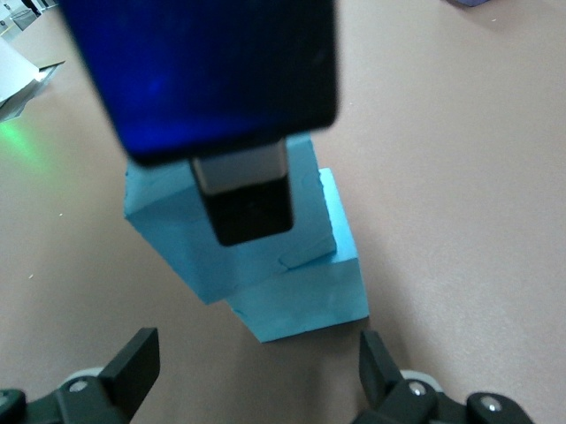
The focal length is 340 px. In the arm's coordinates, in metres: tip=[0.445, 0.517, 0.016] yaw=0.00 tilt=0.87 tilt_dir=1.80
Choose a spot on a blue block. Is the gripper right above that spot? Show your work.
Blue block: at (321, 293)
Where the gripper would land: (278, 357)
Gap right in the image ≈ 0.031 m
Gap up in the image ≈ 0.015 m
Image right, in the arm's axes = (cos(yaw), sin(yaw)) = (cos(0.00), sin(0.00)) = (1.000, 0.000)
Image up, in the arm's axes = (-sin(yaw), cos(yaw)) = (0.000, 1.000)
Move = gap right * image right + gap up * image up = 0.031 * (1.000, 0.000) + 0.015 * (0.000, 1.000) = (0.031, 0.015) m
Target = tip + move = (0.445, 0.517) + (0.031, 0.015) = (0.476, 0.532) m
Length of the move = sqrt(0.031^2 + 0.015^2) = 0.034 m
Lined up (within 0.02 m)? 0.034 >= 0.02, so no
